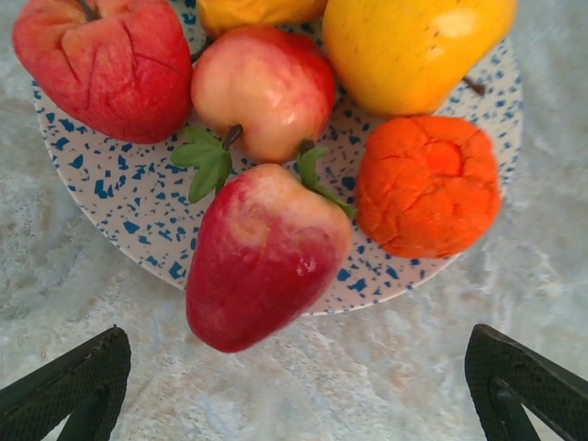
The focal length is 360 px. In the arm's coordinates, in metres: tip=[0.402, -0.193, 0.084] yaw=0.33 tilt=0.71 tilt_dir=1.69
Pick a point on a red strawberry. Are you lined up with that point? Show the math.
Red strawberry: pixel (266, 257)
Spot straight below the gripper: (278, 333)
Error right in the image ≈ -0.007 m
Error up in the image ≈ 0.027 m
Image right, in the arm's axes = (cos(yaw), sin(yaw)) = (cos(0.33), sin(0.33)) = (0.946, 0.324)
Image up, in the arm's axes = (-sin(yaw), cos(yaw)) = (-0.324, 0.946)
Move = error right × image right + error up × image up = -0.007 × (0.946, 0.324) + 0.027 × (-0.324, 0.946) = (-0.015, 0.023) m
Target = tip + move = (0.402, -0.193) + (-0.015, 0.023) = (0.387, -0.170) m
Distance to move = √((-0.015)² + 0.023²) = 0.027 m
Lined up (within 0.02 m)? 0.027 ≥ 0.02, so no
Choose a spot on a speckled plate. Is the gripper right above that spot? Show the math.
Speckled plate: pixel (115, 188)
Spot straight below the gripper: (278, 333)
Error right in the image ≈ -0.073 m
Error up in the image ≈ 0.063 m
Image right, in the arm's axes = (cos(yaw), sin(yaw)) = (cos(0.33), sin(0.33)) = (0.946, 0.324)
Image up, in the arm's axes = (-sin(yaw), cos(yaw)) = (-0.324, 0.946)
Move = error right × image right + error up × image up = -0.073 × (0.946, 0.324) + 0.063 × (-0.324, 0.946) = (-0.089, 0.036) m
Target = tip + move = (0.402, -0.193) + (-0.089, 0.036) = (0.313, -0.157) m
Distance to move = √((-0.089)² + 0.036²) = 0.096 m
Lined up (within 0.02 m)? 0.096 ≥ 0.02, so no
